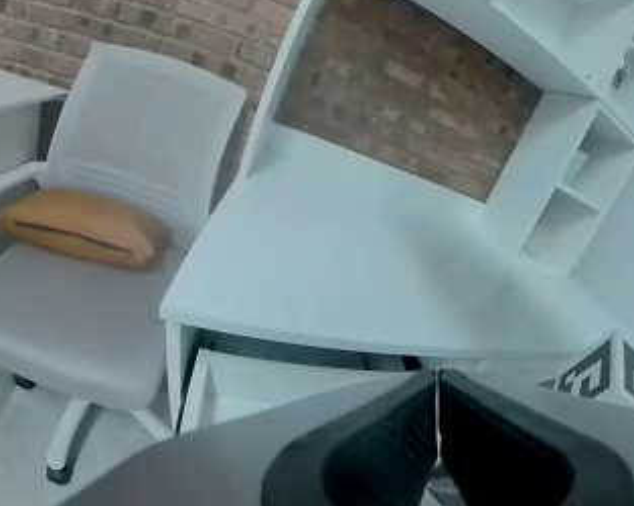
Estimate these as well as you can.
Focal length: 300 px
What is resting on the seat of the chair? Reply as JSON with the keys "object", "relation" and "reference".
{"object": "orange-tan cushion", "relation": "on", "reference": "chair"}

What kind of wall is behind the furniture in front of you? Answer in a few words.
A brown brick-patterned wall

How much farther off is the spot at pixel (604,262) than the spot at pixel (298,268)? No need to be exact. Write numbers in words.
Forty-two centimetres

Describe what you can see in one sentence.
A tilted view past dark gripper fingers shows an empty white desk with shelves and an open drawer, beside a pale office chair holding an orange-tan cushion, with a brick-patterned wall behind.

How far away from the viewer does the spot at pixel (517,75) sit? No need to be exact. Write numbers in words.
Seventy-one centimetres

